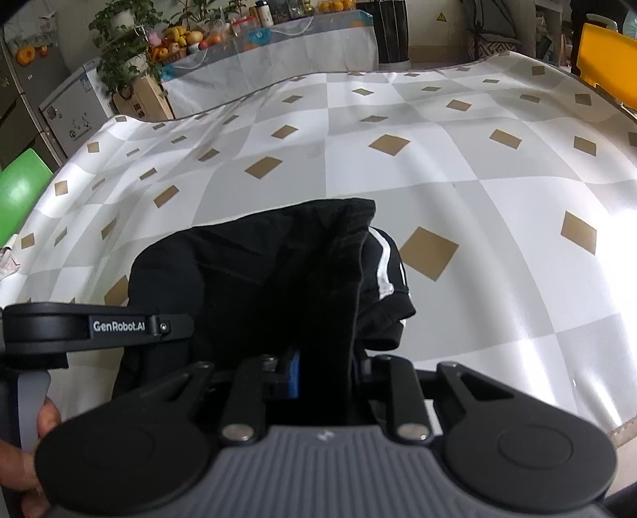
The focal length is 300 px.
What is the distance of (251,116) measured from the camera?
2.049 ft

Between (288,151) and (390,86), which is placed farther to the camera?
(390,86)

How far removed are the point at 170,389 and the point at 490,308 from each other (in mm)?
207

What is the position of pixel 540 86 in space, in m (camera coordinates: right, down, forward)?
(0.537, -0.471, 0.478)

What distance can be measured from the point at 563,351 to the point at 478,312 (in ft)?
0.250

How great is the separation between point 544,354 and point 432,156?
0.846ft

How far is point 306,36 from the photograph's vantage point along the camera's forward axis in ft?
3.918

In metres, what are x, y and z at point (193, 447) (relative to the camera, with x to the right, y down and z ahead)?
(-0.026, 0.035, 0.048)

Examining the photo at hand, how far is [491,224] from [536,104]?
0.418 metres

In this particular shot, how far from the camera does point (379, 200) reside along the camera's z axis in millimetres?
293

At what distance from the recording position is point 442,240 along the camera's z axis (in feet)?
0.800

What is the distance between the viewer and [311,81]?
0.694m

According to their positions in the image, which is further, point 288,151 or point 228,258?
point 288,151

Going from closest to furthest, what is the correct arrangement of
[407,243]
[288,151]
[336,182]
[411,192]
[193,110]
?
[407,243]
[411,192]
[336,182]
[288,151]
[193,110]

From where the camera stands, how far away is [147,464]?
40 mm

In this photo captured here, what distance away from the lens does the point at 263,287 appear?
0.602 ft

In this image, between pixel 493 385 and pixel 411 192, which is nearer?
pixel 493 385

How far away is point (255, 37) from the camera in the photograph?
46.27 inches

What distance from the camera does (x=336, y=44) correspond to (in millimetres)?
1235

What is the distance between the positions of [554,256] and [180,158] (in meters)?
0.710

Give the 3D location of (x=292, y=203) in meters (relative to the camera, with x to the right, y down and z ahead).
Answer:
(-0.036, -0.078, 0.318)

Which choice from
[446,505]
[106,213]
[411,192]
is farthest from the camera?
[106,213]

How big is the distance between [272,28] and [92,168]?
1.181 metres
